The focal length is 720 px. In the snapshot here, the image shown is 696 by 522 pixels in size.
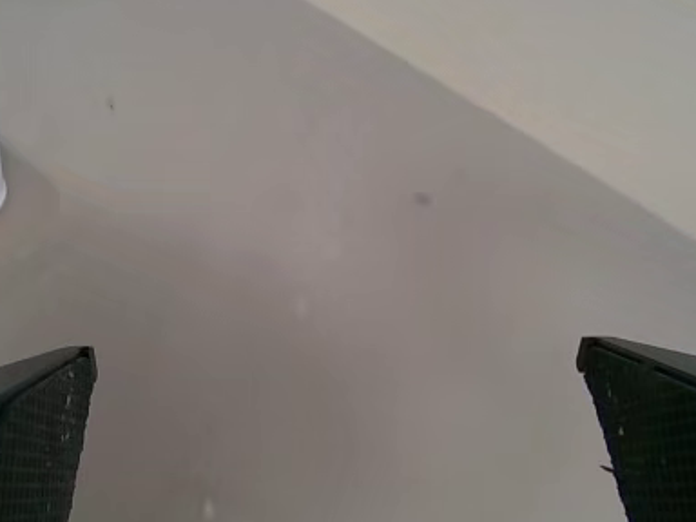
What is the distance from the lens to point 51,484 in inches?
3.14

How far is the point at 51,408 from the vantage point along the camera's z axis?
0.082 meters

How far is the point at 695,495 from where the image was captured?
3.05 inches

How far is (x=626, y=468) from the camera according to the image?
9.2 cm

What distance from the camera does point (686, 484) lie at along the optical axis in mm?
79

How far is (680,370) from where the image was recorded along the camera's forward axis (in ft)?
0.275

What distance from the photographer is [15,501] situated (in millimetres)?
68

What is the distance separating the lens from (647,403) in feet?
0.291

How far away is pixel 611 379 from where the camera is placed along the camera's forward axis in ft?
0.321
